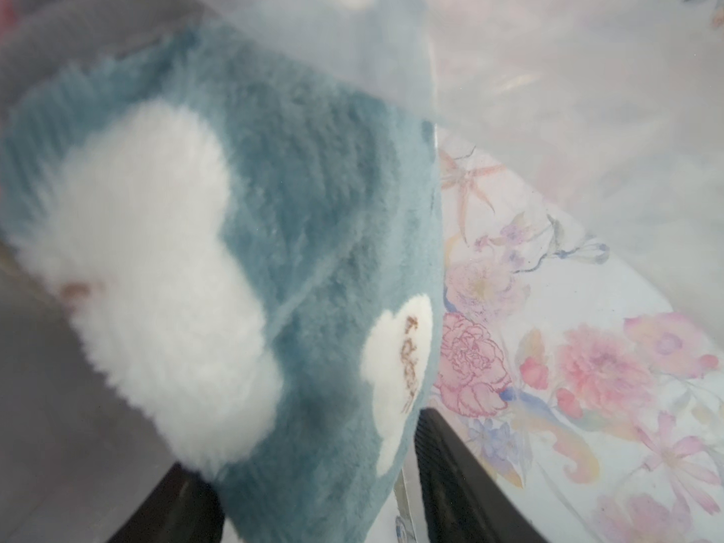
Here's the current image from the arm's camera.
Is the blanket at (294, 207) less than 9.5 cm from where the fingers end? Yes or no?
yes
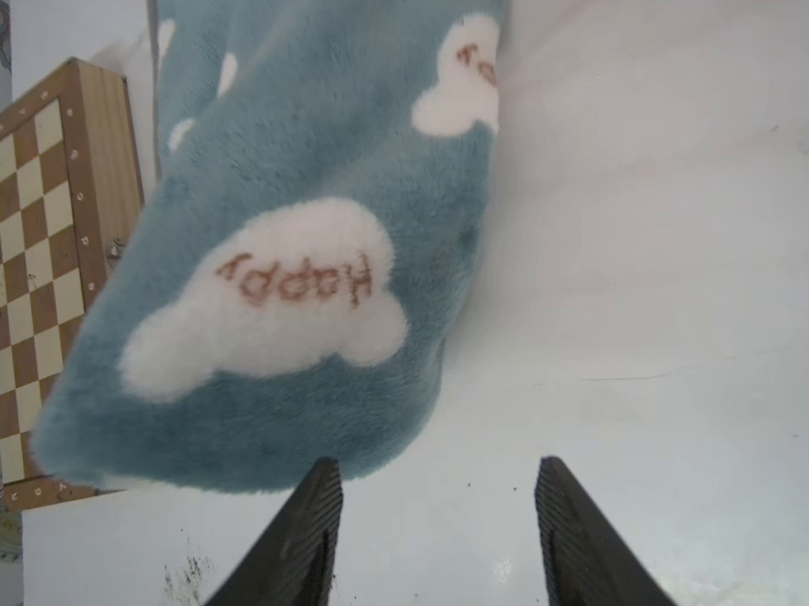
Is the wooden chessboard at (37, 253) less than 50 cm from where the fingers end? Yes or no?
yes
